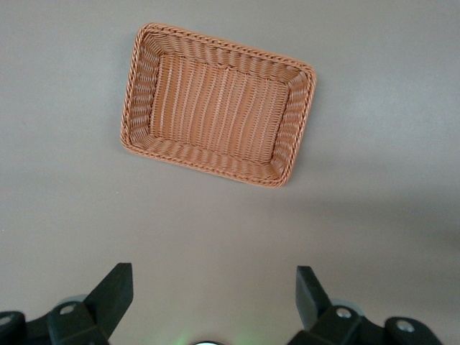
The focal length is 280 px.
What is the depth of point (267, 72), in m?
0.547
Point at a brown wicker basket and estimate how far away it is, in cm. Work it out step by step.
Location: (216, 106)
Endpoints: (128, 83), (303, 129)
Size in the image = √((303 - 128)² + (129 - 83)²) = 181 px
True size ≈ 34.0 cm
Depth = focal length · true size / size in the image = 280 · 34.0 / 181 = 52.6 cm
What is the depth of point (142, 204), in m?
0.631
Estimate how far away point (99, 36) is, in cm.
56.2
